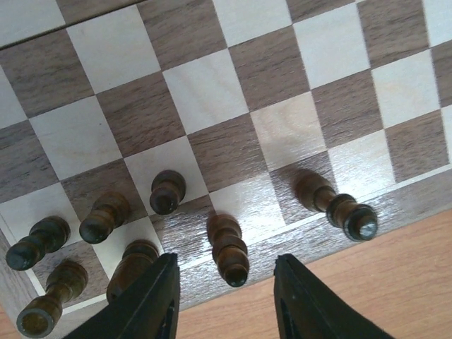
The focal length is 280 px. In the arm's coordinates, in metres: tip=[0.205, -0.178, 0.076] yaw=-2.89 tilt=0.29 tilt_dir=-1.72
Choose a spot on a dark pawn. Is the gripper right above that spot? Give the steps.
Dark pawn: pixel (229, 251)
Where the gripper would land: (226, 267)
Error right in the image ≈ 0.002 m
Error up in the image ≈ 0.004 m
Image right, in the arm's axes = (cos(yaw), sin(yaw)) = (cos(-2.89), sin(-2.89)) = (-0.969, -0.249)
Image up, in the arm's axes = (-sin(yaw), cos(yaw)) = (0.249, -0.969)
Move = error right × image right + error up × image up = 0.002 × (-0.969, -0.249) + 0.004 × (0.249, -0.969) = (-0.001, -0.004) m
Goal = tip + move = (0.205, -0.178) + (-0.001, -0.004) = (0.204, -0.182) m
Distance to move = √((-0.001)² + (-0.004)²) = 0.004 m
Lined up (within 0.02 m)? 0.004 < 0.02, so yes
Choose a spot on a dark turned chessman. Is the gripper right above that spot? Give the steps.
Dark turned chessman: pixel (354, 217)
Where the gripper would land: (226, 267)
Error right in the image ≈ 0.043 m
Error up in the image ≈ 0.019 m
Image right, in the arm's axes = (cos(yaw), sin(yaw)) = (cos(-2.89), sin(-2.89)) = (-0.969, -0.249)
Image up, in the arm's axes = (-sin(yaw), cos(yaw)) = (0.249, -0.969)
Move = error right × image right + error up × image up = 0.043 × (-0.969, -0.249) + 0.019 × (0.249, -0.969) = (-0.037, -0.029) m
Goal = tip + move = (0.205, -0.178) + (-0.037, -0.029) = (0.168, -0.207) m
Distance to move = √((-0.037)² + (-0.029)²) = 0.047 m
Lined up (within 0.02 m)? 0.047 ≥ 0.02, so no
